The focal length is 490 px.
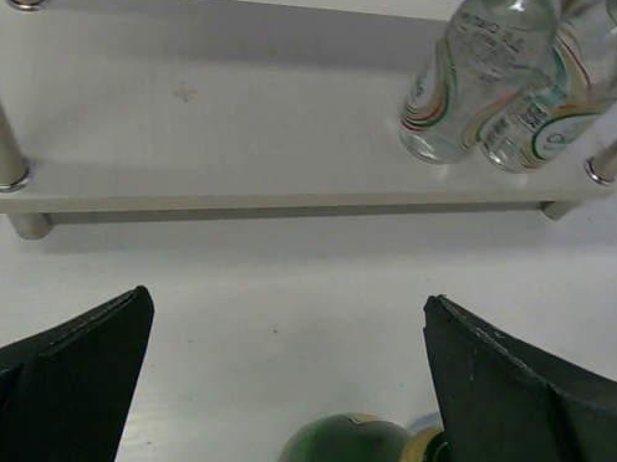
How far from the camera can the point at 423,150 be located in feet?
1.220

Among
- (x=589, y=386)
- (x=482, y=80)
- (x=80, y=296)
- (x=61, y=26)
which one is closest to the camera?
(x=589, y=386)

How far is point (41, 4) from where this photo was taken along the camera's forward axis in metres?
0.366

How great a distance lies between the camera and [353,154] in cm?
36.7

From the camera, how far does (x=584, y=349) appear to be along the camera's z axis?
411 millimetres

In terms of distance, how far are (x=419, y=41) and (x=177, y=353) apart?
0.343 meters

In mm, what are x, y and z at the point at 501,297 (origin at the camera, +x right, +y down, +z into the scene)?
(166, 57, 417)

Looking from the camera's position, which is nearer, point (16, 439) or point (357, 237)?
point (16, 439)

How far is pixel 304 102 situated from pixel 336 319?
0.170m

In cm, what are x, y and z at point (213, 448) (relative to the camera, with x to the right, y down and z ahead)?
(-6.1, 14.1, 30.7)

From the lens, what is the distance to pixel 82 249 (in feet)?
1.148

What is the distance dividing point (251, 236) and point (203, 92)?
115 mm

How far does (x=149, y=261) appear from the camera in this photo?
1.173ft

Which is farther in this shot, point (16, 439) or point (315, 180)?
point (315, 180)

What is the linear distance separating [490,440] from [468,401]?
1.4 cm

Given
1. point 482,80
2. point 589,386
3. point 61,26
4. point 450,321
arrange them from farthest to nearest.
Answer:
point 61,26 → point 482,80 → point 450,321 → point 589,386

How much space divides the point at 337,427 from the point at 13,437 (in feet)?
0.580

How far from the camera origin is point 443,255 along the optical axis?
16.68 inches

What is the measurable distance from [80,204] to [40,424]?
240mm

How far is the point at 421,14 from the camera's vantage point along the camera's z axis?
57.5cm

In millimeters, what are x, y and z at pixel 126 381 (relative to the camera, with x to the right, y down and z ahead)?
(-49, 41, 129)

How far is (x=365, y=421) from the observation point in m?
0.227

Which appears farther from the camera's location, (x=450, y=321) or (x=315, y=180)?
(x=315, y=180)
